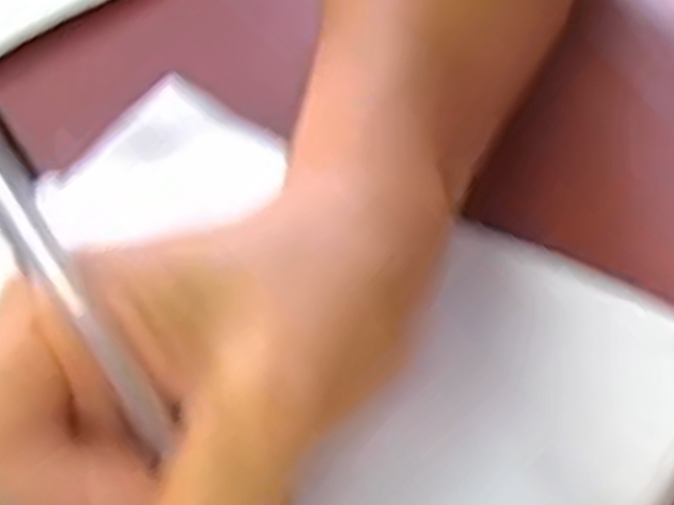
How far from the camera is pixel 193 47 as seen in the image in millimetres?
445

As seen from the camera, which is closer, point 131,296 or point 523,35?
point 131,296

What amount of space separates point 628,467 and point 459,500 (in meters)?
0.043

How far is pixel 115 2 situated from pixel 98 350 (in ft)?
0.817

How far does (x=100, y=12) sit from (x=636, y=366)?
262 millimetres

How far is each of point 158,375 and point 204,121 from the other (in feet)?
0.526

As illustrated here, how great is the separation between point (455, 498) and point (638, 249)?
11.4 cm

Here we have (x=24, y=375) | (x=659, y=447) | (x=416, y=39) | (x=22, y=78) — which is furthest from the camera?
(x=22, y=78)

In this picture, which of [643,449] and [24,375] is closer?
[24,375]

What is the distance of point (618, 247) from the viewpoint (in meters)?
0.350

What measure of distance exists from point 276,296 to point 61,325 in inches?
1.69

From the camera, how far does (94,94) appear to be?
43.7cm

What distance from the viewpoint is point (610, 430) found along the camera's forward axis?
0.946 ft

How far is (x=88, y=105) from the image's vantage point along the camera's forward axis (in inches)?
17.16

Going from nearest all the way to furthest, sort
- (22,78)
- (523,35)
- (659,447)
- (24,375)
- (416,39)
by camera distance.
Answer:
(24,375) → (659,447) → (416,39) → (523,35) → (22,78)

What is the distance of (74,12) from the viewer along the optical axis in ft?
1.486

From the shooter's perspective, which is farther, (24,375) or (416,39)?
(416,39)

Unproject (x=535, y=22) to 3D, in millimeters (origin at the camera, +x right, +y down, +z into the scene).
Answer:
(67, -78, 378)

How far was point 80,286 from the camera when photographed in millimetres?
239

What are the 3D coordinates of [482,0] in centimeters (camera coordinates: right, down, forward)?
(4.8, -8.2, 36.7)

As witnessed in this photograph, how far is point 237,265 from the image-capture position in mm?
249

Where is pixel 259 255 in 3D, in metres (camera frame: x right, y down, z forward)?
(-0.016, 0.001, 0.253)

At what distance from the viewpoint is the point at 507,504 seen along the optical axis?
0.922 feet
